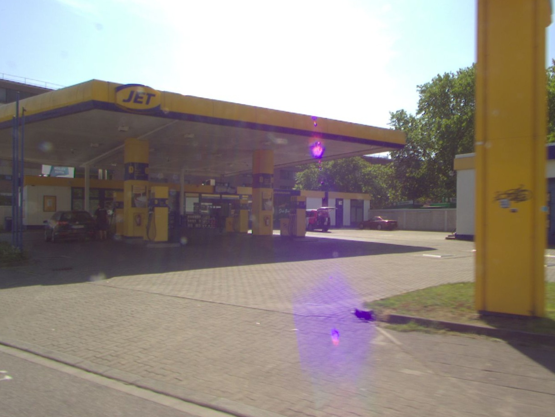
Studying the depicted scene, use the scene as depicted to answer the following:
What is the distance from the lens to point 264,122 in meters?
18.1

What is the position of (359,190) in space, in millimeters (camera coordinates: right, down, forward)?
(9085, -1944, 48569)

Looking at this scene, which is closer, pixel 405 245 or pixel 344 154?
pixel 405 245

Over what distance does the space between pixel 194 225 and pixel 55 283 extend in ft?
89.5

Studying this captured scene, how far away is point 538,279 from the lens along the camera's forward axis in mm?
5308

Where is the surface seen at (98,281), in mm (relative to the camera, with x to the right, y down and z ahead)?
(-4011, 1580, 10508)

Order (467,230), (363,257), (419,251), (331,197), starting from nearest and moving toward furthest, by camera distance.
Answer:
(363,257), (419,251), (467,230), (331,197)

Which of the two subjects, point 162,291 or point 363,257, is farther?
point 363,257

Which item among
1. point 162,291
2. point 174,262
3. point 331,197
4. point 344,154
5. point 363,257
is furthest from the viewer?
point 331,197

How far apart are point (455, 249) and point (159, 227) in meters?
12.2

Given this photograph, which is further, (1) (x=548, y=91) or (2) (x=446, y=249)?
(2) (x=446, y=249)

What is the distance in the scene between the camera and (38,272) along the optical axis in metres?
12.2

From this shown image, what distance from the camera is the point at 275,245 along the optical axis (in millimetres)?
19540

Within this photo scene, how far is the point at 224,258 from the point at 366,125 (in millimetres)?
10249

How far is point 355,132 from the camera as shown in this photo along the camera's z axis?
2062 cm

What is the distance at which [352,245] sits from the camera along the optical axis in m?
19.8

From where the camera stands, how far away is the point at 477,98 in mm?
5661

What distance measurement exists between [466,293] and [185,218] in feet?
99.1

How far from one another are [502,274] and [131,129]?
1673 cm

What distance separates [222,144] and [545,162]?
62.8 ft

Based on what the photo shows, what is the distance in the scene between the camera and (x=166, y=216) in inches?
733

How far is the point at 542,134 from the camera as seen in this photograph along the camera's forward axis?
5.32 m

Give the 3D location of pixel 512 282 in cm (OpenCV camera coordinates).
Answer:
(304, 92, 548)
